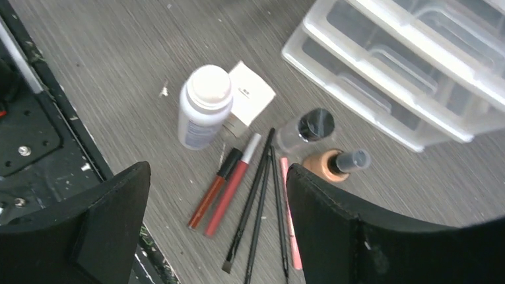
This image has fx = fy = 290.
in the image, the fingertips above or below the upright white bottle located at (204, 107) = below
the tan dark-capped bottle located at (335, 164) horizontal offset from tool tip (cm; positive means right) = 12
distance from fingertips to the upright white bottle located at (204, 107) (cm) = 7
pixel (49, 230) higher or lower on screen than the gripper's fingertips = lower
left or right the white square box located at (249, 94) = right
